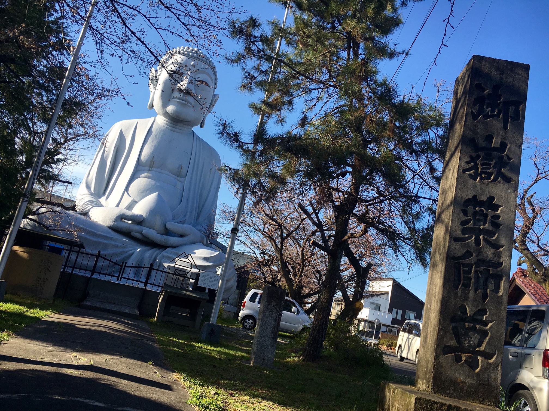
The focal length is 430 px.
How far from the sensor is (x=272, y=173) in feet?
25.5

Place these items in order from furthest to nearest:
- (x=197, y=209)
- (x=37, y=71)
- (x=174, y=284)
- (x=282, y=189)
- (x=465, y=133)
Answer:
1. (x=197, y=209)
2. (x=174, y=284)
3. (x=282, y=189)
4. (x=37, y=71)
5. (x=465, y=133)

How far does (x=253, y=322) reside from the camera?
15.9m

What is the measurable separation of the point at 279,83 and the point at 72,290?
7.01 m

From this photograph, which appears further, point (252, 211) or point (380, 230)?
point (252, 211)

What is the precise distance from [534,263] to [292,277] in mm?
9358

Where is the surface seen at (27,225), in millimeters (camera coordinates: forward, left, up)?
(10859, 6260, -501)

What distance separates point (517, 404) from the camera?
5.45m

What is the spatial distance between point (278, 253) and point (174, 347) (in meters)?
4.89

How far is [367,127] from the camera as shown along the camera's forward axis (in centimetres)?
750

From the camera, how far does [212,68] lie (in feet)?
49.9

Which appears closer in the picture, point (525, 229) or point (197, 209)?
point (525, 229)

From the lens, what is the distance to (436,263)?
435 centimetres

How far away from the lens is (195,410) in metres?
3.75

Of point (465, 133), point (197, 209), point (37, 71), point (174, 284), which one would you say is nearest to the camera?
point (465, 133)

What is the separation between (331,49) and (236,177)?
3.44m

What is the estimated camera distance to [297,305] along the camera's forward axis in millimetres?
15664

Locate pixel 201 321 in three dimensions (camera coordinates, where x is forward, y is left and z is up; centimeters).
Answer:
(1065, 182, -289)

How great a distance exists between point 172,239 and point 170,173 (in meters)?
2.96

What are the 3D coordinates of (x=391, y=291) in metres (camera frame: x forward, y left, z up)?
(39.25, -10.69, -7.92)

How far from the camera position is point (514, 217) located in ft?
14.1

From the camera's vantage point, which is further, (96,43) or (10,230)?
(10,230)

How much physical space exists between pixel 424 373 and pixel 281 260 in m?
6.91
